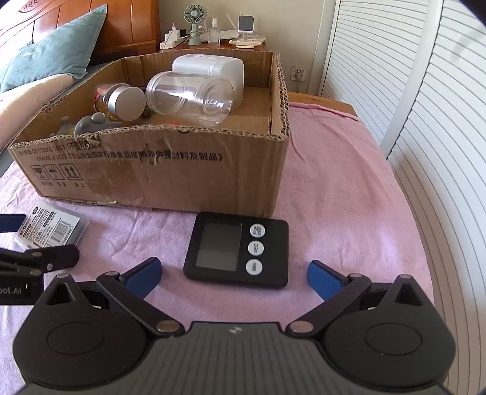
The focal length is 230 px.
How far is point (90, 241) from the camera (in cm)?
15.9
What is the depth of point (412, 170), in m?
0.369
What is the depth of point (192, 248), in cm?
15.2
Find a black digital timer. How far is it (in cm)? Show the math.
Location: (230, 249)
Endpoints: (189, 245), (288, 255)
Size in the image = sqrt((288 - 189)**2 + (255 - 245)**2) = 100 px
Physical size ~ 6.8 cm
Depth = focal length * physical size / size in the image = 230 * 6.8 / 100 = 15.6 cm
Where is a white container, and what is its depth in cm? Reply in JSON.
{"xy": [228, 67], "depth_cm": 20.8}
